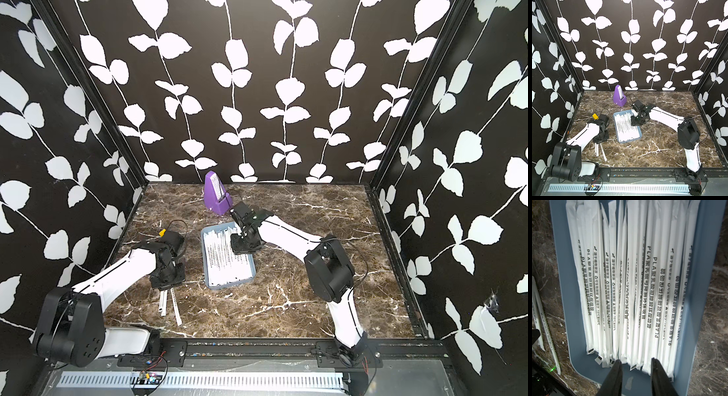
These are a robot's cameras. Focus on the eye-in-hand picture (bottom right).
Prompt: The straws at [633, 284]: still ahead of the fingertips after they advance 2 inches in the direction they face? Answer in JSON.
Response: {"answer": true}

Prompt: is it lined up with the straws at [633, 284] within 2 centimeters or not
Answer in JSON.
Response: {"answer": false}

